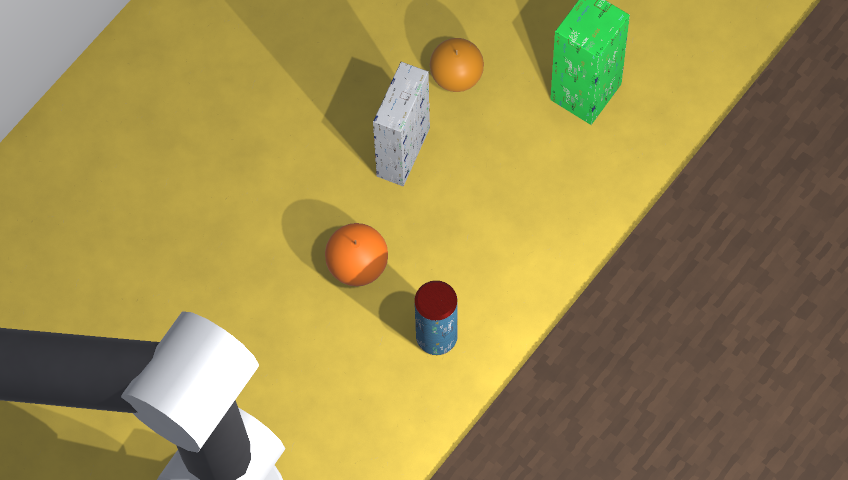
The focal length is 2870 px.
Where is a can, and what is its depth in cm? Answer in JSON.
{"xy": [436, 317], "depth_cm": 352.9}
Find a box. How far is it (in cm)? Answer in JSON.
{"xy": [402, 123], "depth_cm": 358.4}
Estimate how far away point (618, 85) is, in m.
3.78
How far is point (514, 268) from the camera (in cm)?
369.5
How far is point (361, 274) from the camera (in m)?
3.63
